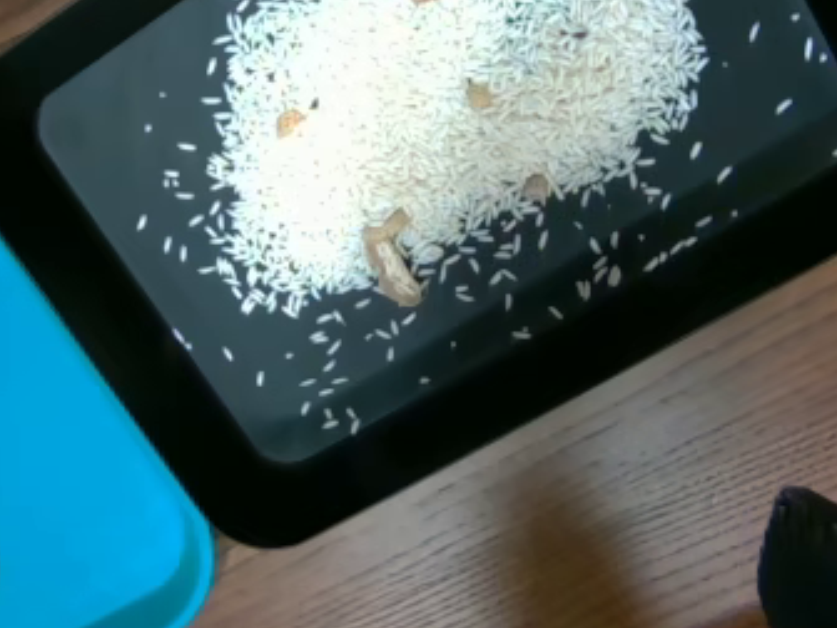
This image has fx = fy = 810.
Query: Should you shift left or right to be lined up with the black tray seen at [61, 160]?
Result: Left.
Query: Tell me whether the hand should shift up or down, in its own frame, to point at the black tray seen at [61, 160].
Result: Down.
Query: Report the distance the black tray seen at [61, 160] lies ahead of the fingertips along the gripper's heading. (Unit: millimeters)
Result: 206 mm.
